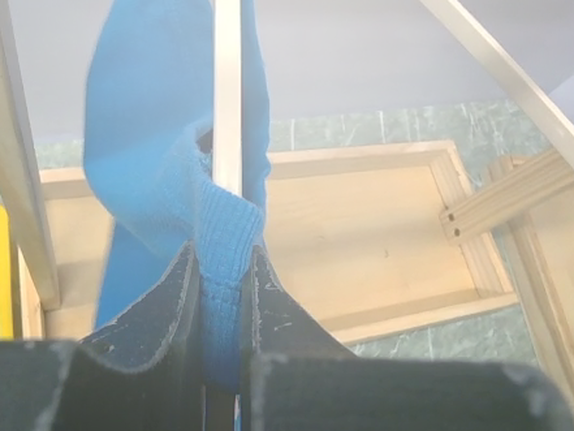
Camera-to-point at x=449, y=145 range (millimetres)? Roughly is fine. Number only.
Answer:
730
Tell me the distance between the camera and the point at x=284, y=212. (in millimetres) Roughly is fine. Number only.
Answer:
651
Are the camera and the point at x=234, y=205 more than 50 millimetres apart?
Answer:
yep
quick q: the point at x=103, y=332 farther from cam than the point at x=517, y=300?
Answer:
nope
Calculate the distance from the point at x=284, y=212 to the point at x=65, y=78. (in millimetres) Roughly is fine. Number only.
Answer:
301
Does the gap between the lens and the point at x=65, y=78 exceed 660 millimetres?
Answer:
nope
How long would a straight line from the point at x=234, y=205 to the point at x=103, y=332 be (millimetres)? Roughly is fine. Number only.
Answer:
50
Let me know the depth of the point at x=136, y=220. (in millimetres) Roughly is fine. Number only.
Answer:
193
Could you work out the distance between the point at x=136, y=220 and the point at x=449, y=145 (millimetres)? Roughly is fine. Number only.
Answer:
617
